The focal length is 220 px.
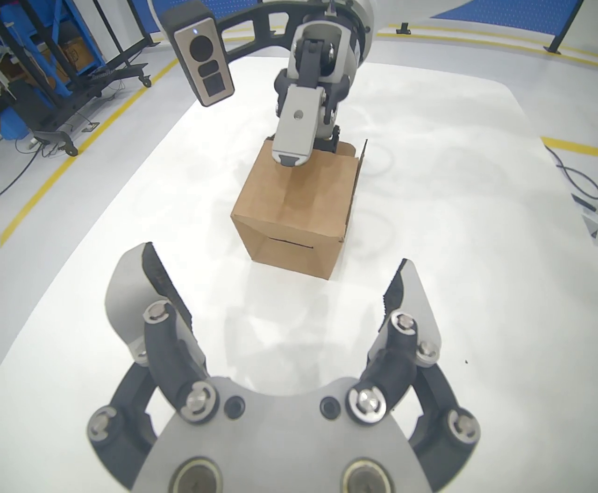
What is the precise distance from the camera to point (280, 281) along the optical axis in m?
0.218

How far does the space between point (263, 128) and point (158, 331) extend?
0.359 metres

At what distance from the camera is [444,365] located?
6.80 inches

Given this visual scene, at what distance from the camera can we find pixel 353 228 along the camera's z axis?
0.247 m

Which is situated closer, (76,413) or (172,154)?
(76,413)

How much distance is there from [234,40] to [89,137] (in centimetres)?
187.0

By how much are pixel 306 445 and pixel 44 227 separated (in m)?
1.738

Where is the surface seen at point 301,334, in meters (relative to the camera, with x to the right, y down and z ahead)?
(0.013, 0.072, 0.191)

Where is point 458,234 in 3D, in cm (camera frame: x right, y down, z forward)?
(18.7, -1.7, 23.6)

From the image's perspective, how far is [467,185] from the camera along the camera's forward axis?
0.893 ft

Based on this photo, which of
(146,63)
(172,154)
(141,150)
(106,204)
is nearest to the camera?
(172,154)

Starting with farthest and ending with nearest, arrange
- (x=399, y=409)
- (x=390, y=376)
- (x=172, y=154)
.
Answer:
(x=172, y=154) → (x=399, y=409) → (x=390, y=376)

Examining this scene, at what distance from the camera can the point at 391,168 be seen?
0.293 m

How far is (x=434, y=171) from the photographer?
0.287 m

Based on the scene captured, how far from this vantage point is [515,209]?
24.9 centimetres

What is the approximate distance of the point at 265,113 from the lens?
0.372 m

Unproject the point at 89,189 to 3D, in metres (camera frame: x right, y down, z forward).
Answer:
(-1.163, -0.363, 1.264)

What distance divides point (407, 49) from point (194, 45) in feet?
8.779

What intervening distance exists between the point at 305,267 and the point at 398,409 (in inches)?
5.16

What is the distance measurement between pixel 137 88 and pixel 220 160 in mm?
2462

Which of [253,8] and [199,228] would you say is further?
[199,228]

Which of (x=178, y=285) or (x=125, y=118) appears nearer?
(x=178, y=285)

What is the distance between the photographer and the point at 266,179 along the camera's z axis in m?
0.171
